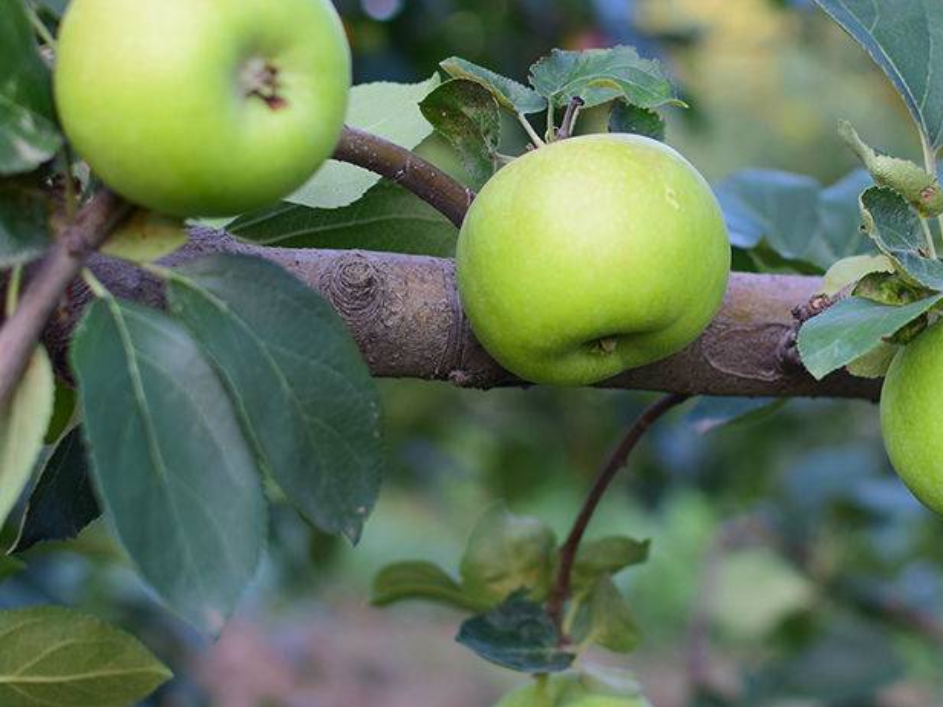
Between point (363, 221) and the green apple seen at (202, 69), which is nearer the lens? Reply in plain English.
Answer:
In the depth comparison of the green apple seen at (202, 69) and point (363, 221), the closer one is the green apple seen at (202, 69).
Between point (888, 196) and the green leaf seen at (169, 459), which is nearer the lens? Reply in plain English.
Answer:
In the depth comparison of the green leaf seen at (169, 459) and point (888, 196), the closer one is the green leaf seen at (169, 459).
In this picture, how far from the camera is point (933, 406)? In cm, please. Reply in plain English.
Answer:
Point (933, 406) appears at a camera distance of 59.5 centimeters.
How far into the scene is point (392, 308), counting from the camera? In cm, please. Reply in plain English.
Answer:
The camera sees point (392, 308) at a depth of 58.7 centimeters.
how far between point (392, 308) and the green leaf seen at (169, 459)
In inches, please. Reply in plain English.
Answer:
Point (392, 308) and the green leaf seen at (169, 459) sit about 3.9 inches from each other.
